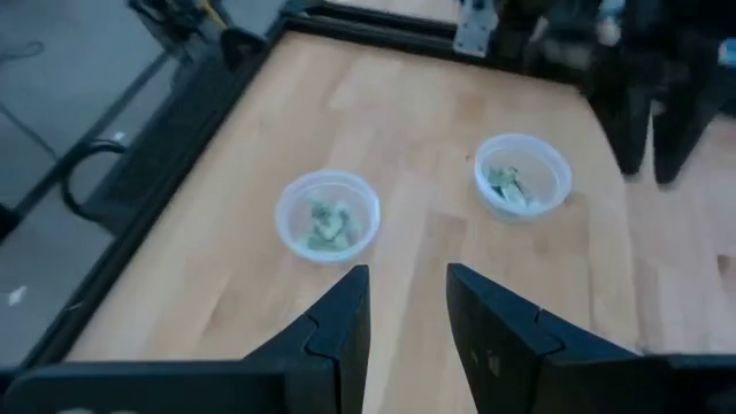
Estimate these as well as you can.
Q: Which one is more in the foreground, pixel <70, 167> or pixel <689, 209>?
A: pixel <689, 209>
Q: i need the depth for pixel <282, 18>
Answer in meters. Just the number.
A: 0.627
Q: Distance, pixel <282, 18> to pixel <614, 311>, in meters? Just the number.
A: 0.639
Q: Pixel <528, 55> or pixel <401, 351>: which one is nearer the camera?
A: pixel <401, 351>
Q: Give me the depth of pixel <614, 311>. Answer in meters. Just the number.
A: 0.390
Q: quick q: pixel <258, 237> under 0.2 meters from the cam?
A: no
Q: Quick check: how far is pixel <401, 351> from pixel <70, 167>, in meters? Just the number.
A: 1.408
